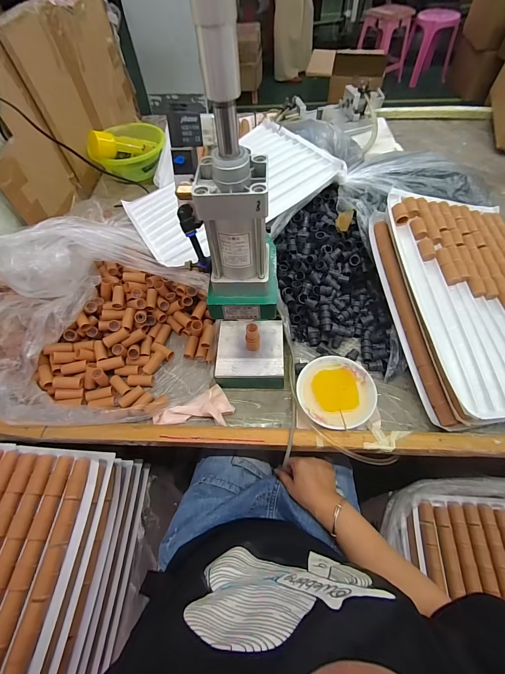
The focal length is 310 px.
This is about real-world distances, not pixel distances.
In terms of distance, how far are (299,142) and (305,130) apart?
0.098m

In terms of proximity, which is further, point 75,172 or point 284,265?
point 75,172

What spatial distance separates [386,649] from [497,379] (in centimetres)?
44.4

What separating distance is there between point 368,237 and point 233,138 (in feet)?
1.434

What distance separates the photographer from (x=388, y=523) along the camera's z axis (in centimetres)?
65.4

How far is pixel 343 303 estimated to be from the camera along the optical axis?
632mm

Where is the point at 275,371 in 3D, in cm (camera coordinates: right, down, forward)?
(4.1, 6.0, 53.7)

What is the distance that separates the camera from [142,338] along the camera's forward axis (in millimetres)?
618

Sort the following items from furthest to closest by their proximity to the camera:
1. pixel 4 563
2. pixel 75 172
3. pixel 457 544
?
1. pixel 75 172
2. pixel 457 544
3. pixel 4 563

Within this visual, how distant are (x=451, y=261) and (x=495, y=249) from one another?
0.137 m

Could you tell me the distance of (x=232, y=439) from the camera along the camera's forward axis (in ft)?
1.650

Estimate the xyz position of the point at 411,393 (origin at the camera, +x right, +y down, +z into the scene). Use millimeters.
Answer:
(285, 101, 551)

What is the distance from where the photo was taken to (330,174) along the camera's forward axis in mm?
672

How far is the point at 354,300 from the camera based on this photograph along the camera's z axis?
0.646m

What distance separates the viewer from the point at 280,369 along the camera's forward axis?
0.538 meters

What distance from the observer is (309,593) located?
0.867ft

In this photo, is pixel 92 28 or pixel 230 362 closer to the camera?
pixel 230 362

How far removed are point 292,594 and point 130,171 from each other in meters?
1.081

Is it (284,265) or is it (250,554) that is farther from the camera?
(284,265)

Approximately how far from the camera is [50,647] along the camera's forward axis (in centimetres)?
39.7

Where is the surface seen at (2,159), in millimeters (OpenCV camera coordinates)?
(-531, -377, 653)

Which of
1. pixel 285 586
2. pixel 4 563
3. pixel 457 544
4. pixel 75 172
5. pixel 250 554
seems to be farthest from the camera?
pixel 75 172

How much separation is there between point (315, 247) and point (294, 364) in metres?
0.267
